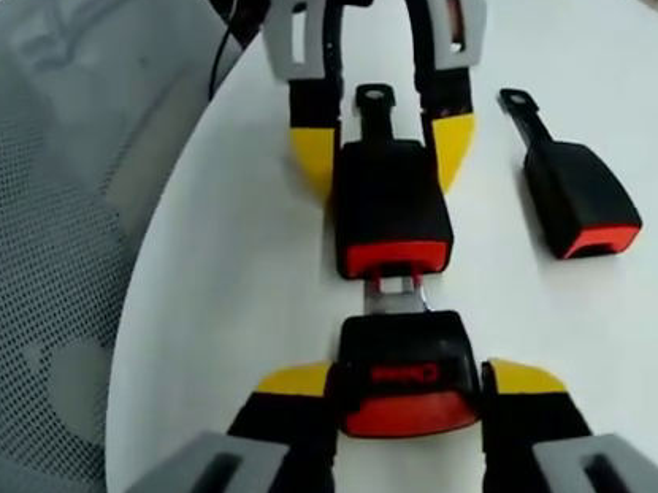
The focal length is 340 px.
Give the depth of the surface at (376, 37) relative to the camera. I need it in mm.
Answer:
Roughly 284 millimeters.
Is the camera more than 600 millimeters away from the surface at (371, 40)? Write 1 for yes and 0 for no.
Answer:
0
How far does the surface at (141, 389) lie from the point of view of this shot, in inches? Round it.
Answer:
Roughly 5 inches.
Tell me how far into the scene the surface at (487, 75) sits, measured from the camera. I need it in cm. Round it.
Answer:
Roughly 23 centimeters.
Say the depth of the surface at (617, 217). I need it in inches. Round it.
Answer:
Roughly 5 inches.
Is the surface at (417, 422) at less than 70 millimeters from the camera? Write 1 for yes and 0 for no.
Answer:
0
